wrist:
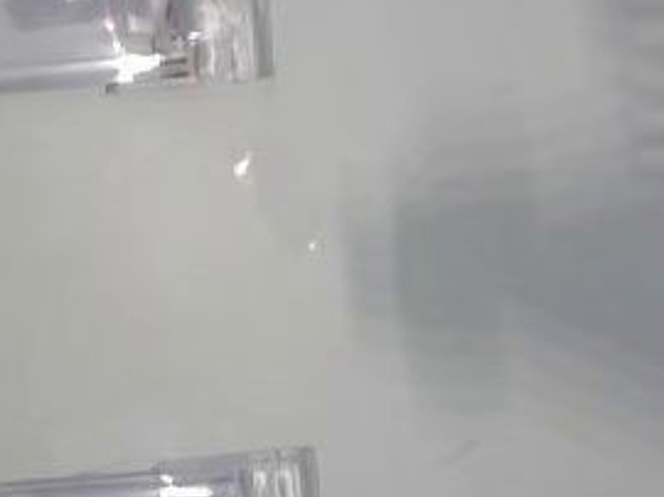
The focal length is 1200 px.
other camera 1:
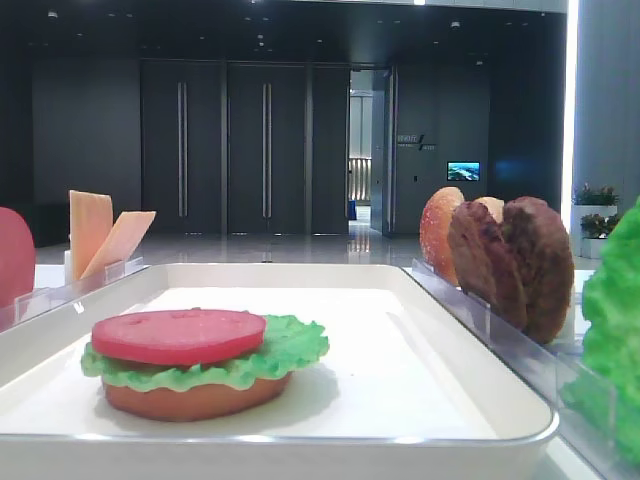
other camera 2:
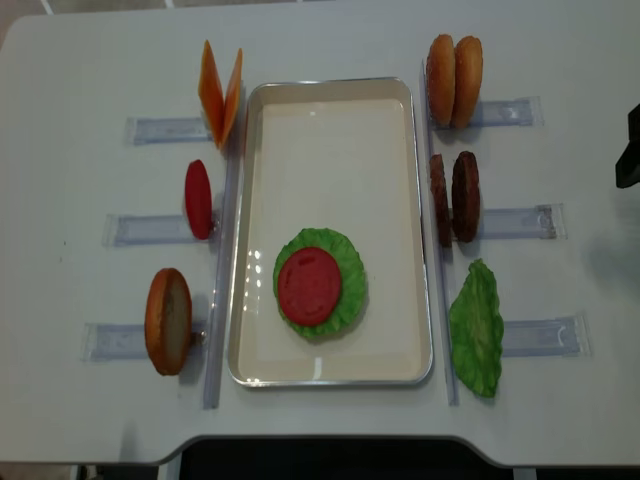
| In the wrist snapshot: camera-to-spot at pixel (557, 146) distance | 26.7 cm |
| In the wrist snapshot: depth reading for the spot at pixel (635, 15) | 26.3 cm |
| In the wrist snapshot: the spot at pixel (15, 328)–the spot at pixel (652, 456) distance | 15.1 cm |
